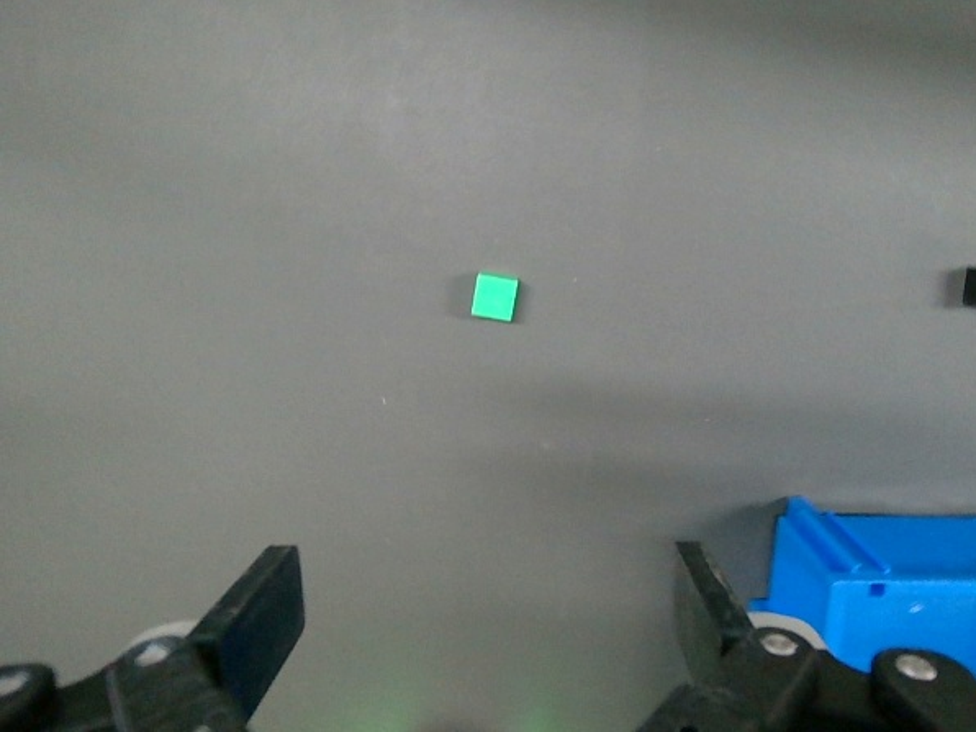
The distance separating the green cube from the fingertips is 42.4 cm.
